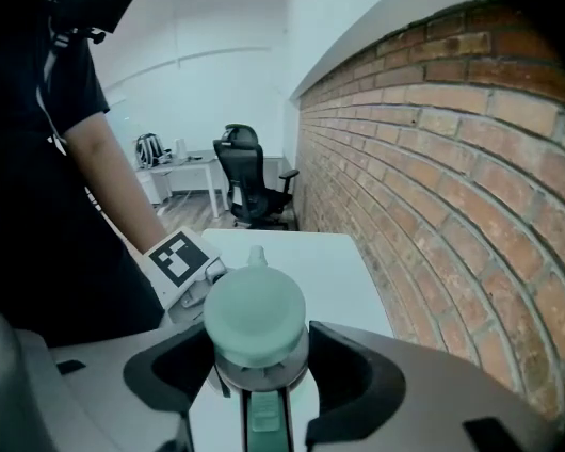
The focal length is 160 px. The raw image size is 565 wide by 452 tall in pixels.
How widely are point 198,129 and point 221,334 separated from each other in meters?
2.71

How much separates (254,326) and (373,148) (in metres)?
0.63

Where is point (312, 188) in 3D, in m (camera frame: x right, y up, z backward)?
(0.249, 0.309, -1.318)

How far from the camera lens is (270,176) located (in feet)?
7.39

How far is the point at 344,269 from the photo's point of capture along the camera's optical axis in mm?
504

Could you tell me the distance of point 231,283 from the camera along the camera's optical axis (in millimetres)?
66

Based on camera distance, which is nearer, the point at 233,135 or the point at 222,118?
the point at 233,135

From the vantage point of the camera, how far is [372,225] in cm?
51.3

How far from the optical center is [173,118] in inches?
73.50

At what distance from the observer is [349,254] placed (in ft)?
1.84

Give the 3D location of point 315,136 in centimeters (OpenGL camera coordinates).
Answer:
(27.3, 72.6, -125.8)

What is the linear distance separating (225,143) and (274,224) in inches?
38.08

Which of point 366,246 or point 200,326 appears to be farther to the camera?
point 366,246

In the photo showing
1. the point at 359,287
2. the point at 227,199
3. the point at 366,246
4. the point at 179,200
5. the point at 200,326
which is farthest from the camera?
the point at 179,200

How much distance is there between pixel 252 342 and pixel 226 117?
2.58 m

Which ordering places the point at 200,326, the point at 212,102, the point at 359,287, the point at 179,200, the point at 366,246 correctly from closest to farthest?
1. the point at 200,326
2. the point at 359,287
3. the point at 366,246
4. the point at 212,102
5. the point at 179,200

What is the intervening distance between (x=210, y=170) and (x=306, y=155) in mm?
1072

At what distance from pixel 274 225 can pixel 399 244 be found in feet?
4.81

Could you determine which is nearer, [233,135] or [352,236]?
[352,236]

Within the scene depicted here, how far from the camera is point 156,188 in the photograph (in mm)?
2183

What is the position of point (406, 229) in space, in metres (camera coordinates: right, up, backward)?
(0.311, -0.002, -0.362)

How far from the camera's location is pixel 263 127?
209.1 centimetres

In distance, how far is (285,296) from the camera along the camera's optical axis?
65 mm
